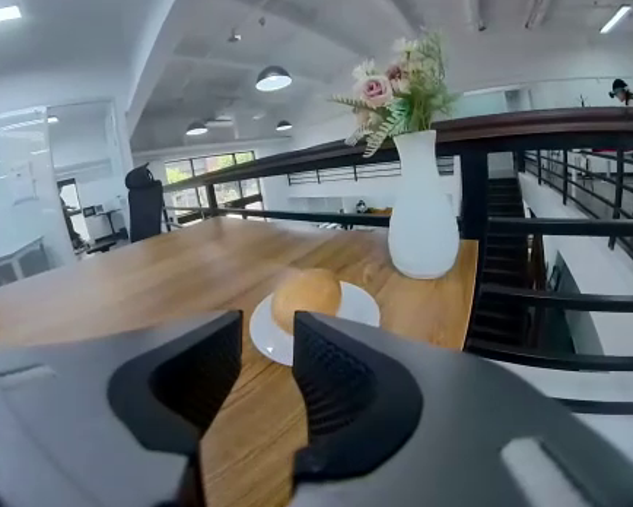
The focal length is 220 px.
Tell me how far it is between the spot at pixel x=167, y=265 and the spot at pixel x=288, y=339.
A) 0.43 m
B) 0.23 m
A)
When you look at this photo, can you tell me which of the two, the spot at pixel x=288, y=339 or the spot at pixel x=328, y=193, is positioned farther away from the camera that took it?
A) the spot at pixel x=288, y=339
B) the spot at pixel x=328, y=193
B)
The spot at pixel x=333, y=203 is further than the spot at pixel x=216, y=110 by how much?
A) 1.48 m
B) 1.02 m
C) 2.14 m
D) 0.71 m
C)
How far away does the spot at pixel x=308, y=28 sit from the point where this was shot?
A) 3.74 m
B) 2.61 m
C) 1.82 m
B)
